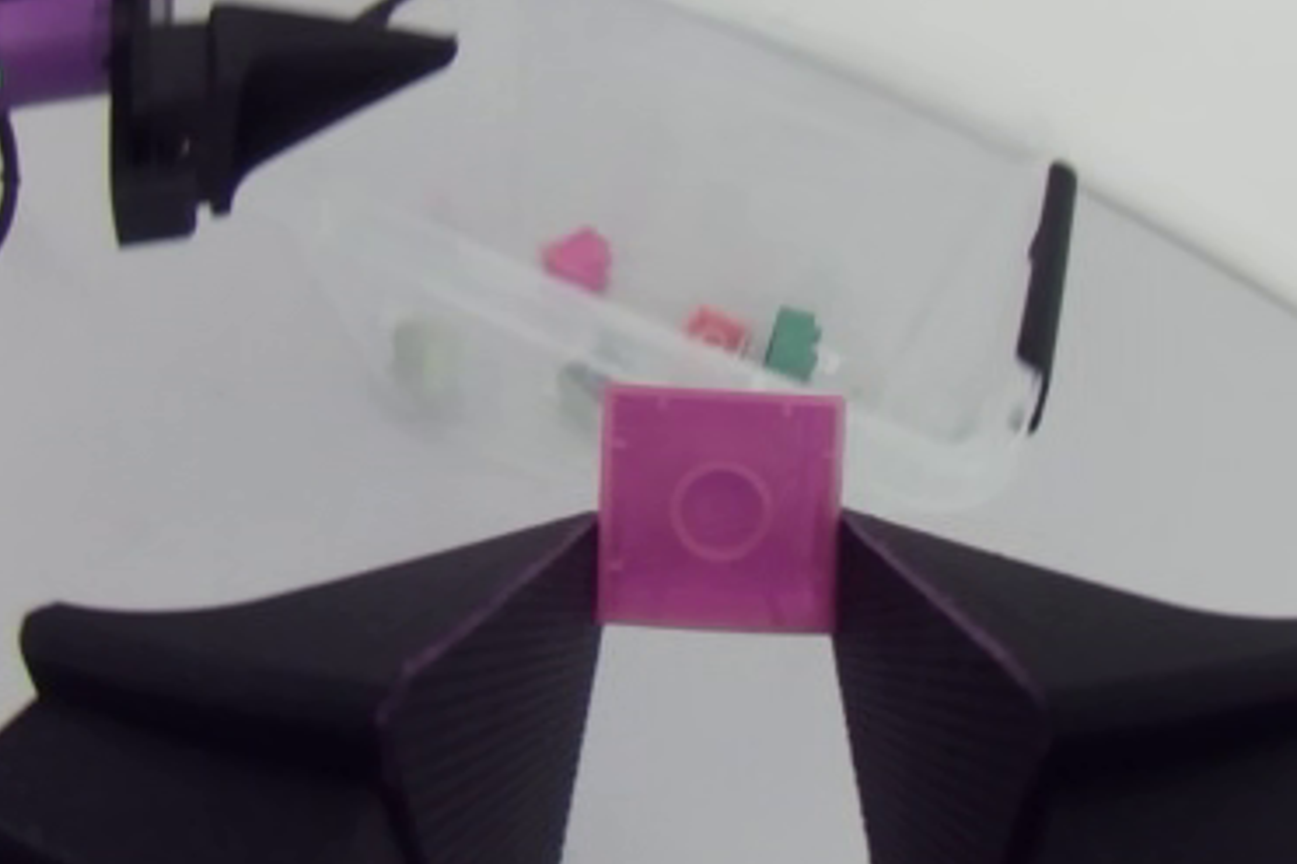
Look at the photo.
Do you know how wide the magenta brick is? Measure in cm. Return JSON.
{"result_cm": 2.8}
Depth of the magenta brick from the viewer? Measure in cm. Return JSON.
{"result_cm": 9.0}
